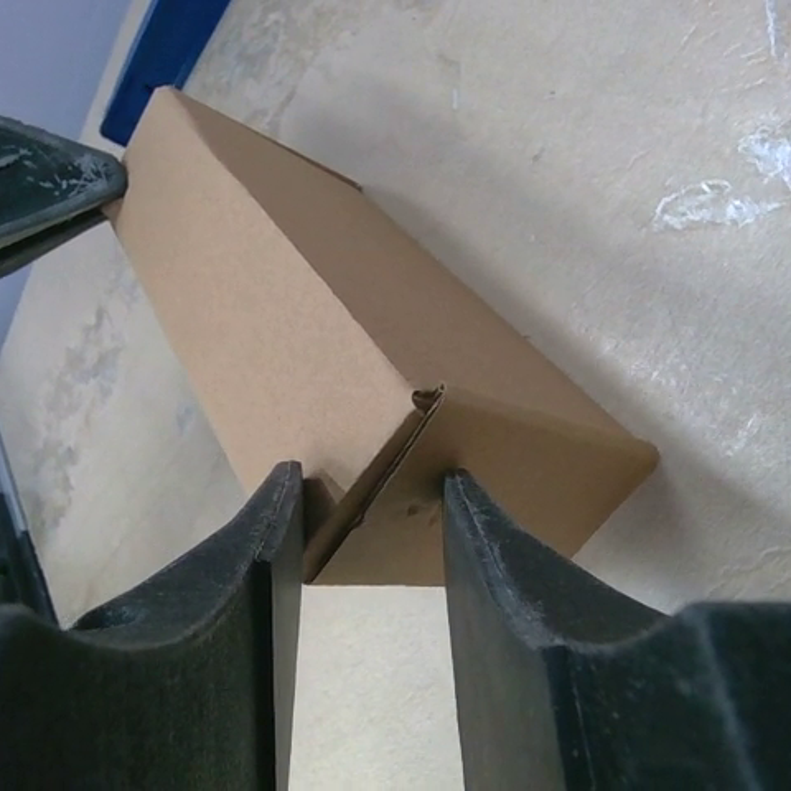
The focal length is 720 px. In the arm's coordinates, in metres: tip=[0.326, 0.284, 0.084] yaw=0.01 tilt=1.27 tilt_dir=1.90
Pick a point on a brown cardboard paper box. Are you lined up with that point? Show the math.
Brown cardboard paper box: at (365, 374)
Going straight down, the gripper lands at: (583, 507)
Gap right in the picture ~ 0.008 m (measured parallel to the ground, though from here the point appears left of the landing spot)
Gap up in the picture ~ 0.019 m
Picture right, in the arm's axes = (cos(yaw), sin(yaw)) = (cos(0.01), sin(0.01)) = (1.000, 0.010)
Picture up, in the arm's axes = (-sin(yaw), cos(yaw)) = (-0.010, 1.000)
Move = gap right * picture right + gap up * picture up = 0.008 * (1.000, 0.010) + 0.019 * (-0.010, 1.000) = (0.008, 0.019) m
New position = tip + move = (0.326, 0.284) + (0.008, 0.019) = (0.334, 0.303) m
Length of the move = sqrt(0.008**2 + 0.019**2) = 0.021 m
Lined up (within 0.02 m)? 0.021 >= 0.02, so no
